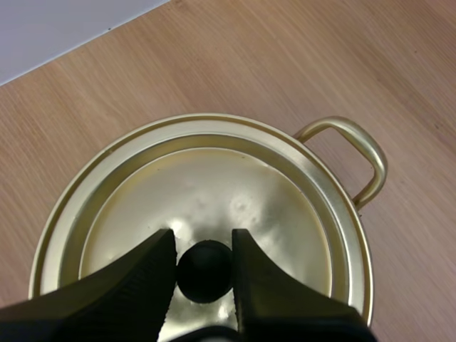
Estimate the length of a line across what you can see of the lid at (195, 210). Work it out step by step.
Actual size ≈ 16.4 cm
Edges: (59, 200), (360, 223)
Apparent size = √((360 − 59)² + (223 − 200)²) = 302 px
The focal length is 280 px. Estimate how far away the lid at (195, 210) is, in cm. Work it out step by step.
Distance from the camera = focal length × actual size ÷ apparent size = 280 × 16.4 ÷ 302 = 15.2 cm
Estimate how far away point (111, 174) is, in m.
0.15
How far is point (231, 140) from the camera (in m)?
0.16
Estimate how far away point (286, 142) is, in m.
0.16
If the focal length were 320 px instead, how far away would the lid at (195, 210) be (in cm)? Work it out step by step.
Distance from the camera = focal length × actual size ÷ apparent size = 320 × 16.4 ÷ 302 = 17.4 cm
